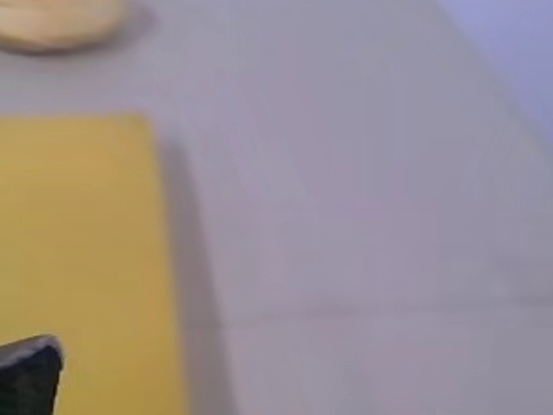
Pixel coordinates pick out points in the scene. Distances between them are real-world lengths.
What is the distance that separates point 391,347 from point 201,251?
83 millimetres

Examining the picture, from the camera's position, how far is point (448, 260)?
0.30 meters

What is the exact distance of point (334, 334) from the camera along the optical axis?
25.4 centimetres

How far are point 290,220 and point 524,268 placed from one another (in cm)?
9.9

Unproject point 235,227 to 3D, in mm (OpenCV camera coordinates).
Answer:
(-17, 9, 299)

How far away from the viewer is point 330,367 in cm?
24.0

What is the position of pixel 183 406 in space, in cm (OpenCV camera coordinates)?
(-2.8, 6.1, 21.4)

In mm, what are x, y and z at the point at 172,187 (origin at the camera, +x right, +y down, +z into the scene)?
(-46, -8, 319)

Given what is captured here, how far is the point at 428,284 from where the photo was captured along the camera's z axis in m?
0.28

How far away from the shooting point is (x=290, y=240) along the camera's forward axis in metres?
0.30

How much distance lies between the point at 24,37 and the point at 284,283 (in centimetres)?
23.7

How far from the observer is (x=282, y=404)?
0.739 feet

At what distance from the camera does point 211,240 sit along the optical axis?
291 millimetres

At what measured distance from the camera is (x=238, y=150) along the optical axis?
34.9cm

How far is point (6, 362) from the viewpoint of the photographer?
0.264 feet
